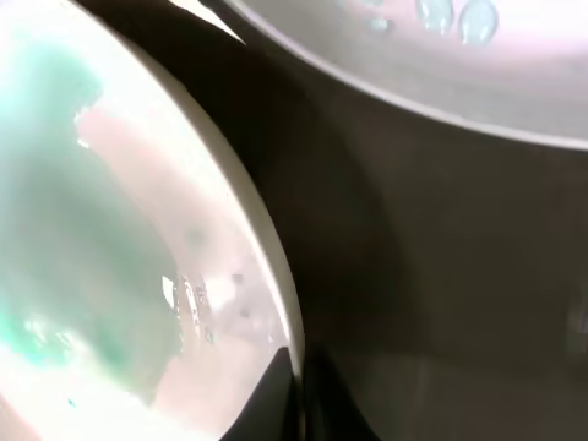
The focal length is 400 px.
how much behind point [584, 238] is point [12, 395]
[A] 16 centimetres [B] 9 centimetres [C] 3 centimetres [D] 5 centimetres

B

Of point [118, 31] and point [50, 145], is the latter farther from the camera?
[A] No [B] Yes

B

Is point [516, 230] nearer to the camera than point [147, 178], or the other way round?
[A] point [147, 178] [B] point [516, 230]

B

